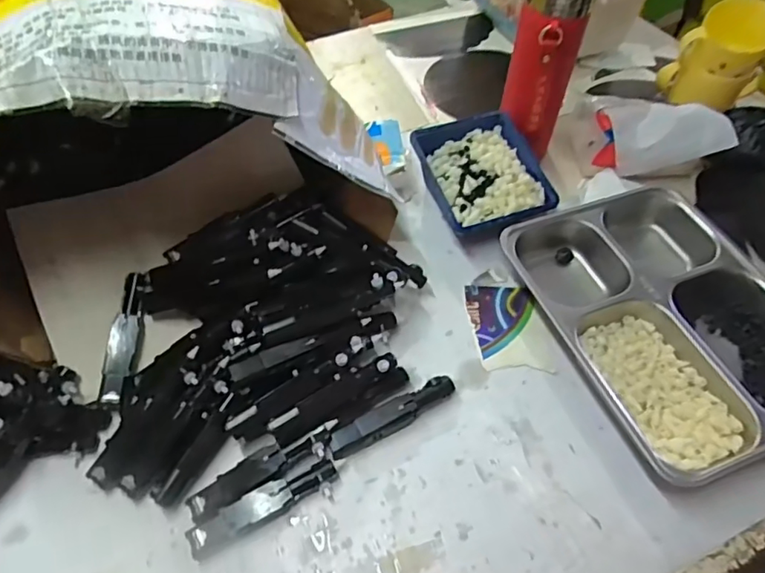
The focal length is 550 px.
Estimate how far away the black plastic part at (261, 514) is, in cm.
42.6
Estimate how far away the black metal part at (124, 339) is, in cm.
49.0
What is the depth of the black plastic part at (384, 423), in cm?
46.7
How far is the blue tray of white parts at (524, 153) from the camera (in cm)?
59.0
